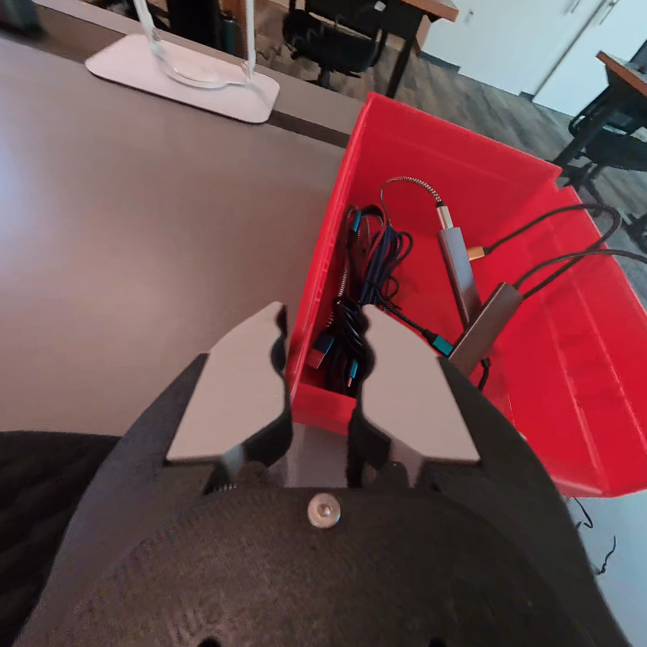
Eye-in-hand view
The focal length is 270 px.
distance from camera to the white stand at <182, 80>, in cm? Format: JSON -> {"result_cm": 36.9}
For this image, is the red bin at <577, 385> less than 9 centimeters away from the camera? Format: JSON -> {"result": false}
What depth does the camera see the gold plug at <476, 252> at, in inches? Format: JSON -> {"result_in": 8.8}
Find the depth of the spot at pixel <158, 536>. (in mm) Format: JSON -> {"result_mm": 46}
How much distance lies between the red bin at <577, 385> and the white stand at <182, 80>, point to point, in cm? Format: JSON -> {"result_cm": 55.7}
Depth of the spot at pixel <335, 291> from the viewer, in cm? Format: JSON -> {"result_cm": 25.0}
